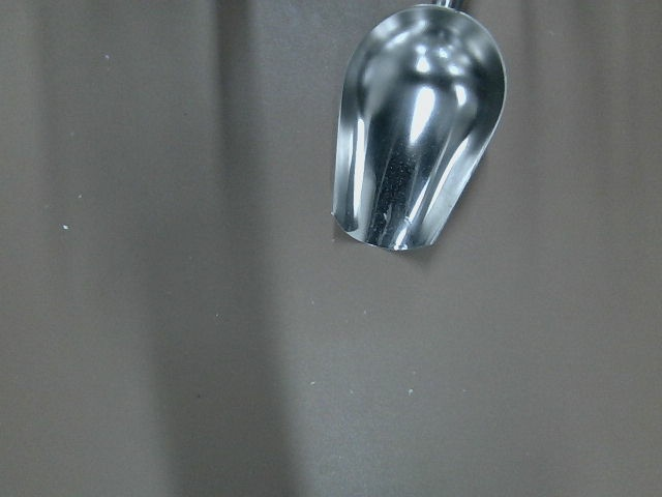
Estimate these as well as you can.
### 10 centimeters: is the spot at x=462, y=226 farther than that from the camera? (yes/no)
yes

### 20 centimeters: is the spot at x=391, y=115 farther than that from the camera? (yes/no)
yes

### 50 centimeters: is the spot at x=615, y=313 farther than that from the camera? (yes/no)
no

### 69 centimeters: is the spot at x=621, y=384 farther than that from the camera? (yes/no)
no

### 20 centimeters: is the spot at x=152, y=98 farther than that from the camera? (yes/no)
yes

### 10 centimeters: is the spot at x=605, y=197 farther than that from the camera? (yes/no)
yes

